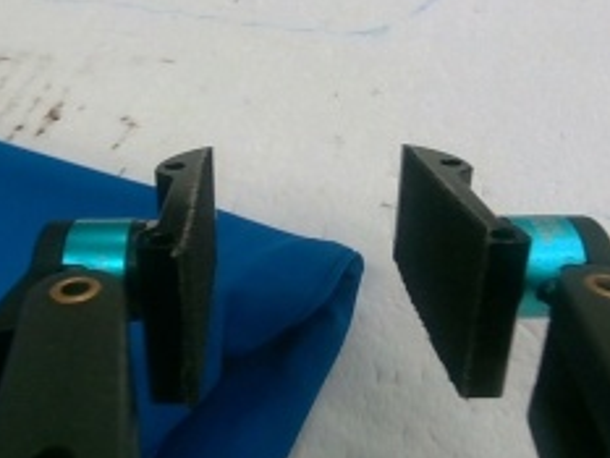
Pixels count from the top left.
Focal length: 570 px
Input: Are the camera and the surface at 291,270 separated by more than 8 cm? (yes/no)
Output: yes
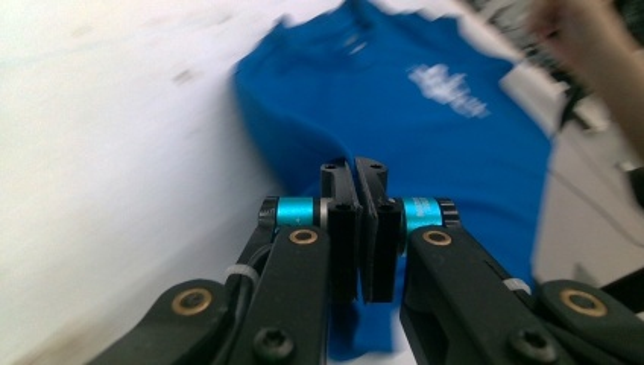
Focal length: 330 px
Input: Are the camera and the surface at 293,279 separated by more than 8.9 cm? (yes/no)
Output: no
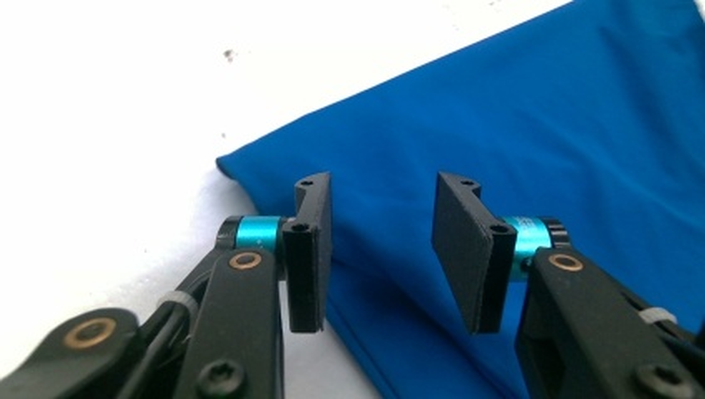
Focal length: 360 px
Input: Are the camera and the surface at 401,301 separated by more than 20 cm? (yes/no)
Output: no
